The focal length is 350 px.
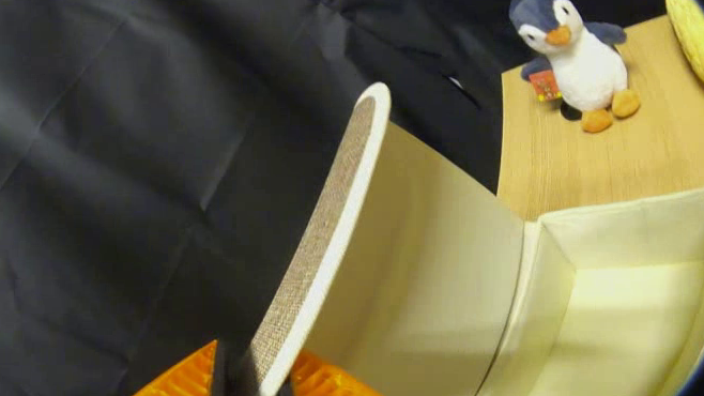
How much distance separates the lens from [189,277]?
57.3 cm

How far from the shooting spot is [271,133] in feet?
2.248

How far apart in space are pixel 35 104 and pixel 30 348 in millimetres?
582

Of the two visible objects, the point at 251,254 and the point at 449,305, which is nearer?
the point at 449,305

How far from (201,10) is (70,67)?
33.7cm

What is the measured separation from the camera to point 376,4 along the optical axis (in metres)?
0.719

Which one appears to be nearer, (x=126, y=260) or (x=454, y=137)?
(x=126, y=260)

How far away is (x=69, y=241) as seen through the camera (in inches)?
18.69

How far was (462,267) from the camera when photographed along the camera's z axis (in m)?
0.202

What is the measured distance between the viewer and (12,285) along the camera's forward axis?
40.1 cm

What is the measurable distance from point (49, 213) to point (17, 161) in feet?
0.502

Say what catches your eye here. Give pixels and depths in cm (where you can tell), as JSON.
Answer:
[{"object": "storage box lid", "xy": [316, 239]}, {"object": "plush penguin", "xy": [575, 57]}, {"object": "wooden tabletop", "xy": [644, 154]}, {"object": "black cloth wall", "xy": [32, 207], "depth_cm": 44.9}]

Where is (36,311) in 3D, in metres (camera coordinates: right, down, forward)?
(-0.554, 0.252, 0.417)

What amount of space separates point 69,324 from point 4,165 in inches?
15.43

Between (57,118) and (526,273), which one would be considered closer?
(526,273)

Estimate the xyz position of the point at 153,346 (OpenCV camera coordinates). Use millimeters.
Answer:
(-343, 320, 516)

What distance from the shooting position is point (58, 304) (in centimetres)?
44.2

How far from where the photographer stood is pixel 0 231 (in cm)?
40.6
